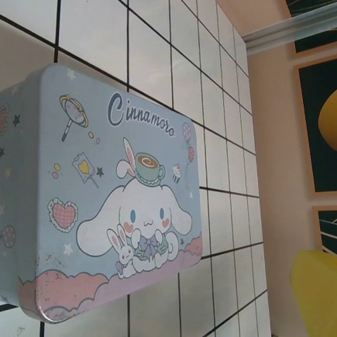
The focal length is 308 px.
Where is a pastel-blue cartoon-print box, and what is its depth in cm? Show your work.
Position in the image: (95, 197)
Endpoints: (78, 72), (86, 311)
Apparent size = √((86 − 78)² + (311 − 72)²) = 239 px
Real size ≈ 12.7 cm
Distance from the camera = focal length × real size ÷ apparent size = 308 × 12.7 ÷ 239 = 16.4 cm
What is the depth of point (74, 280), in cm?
15.2
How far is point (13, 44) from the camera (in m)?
0.23
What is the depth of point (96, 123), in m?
0.18
